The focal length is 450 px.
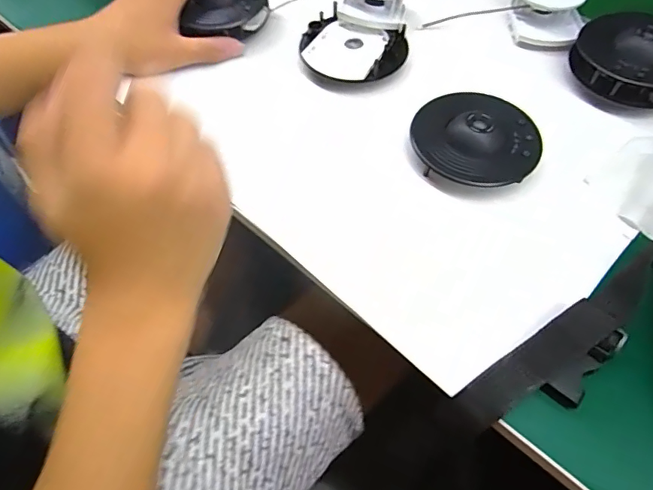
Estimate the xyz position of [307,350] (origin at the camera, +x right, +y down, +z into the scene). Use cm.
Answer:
(-1.7, 9.2, 39.2)

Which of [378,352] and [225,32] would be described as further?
[378,352]

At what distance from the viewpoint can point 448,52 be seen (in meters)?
0.464

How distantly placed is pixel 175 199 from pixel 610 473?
26.4cm

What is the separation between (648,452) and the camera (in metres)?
0.241

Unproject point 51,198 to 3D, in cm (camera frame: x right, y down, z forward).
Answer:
(-12.8, -2.2, 20.8)

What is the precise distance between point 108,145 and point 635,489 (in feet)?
1.019

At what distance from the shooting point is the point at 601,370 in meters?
0.259

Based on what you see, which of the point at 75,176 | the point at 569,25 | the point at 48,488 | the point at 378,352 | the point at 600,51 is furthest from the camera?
the point at 378,352

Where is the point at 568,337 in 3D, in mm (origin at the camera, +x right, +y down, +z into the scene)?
(140, 54, 262)

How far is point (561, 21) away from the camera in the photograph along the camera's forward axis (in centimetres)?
43.6

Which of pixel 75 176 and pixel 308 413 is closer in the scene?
pixel 75 176

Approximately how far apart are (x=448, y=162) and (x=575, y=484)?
0.219 meters

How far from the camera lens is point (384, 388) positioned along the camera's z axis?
53.2 centimetres

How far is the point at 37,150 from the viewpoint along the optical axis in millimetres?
202

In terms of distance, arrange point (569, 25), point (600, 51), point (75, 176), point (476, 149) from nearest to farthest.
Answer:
1. point (75, 176)
2. point (476, 149)
3. point (600, 51)
4. point (569, 25)

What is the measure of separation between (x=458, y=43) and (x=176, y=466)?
0.465 metres

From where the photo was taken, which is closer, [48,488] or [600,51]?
[48,488]

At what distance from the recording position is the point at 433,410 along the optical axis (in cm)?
50.6

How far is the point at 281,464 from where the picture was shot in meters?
0.366

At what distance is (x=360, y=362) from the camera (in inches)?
21.37

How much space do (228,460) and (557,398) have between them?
240 millimetres

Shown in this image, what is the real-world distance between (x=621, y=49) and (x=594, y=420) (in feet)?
0.974
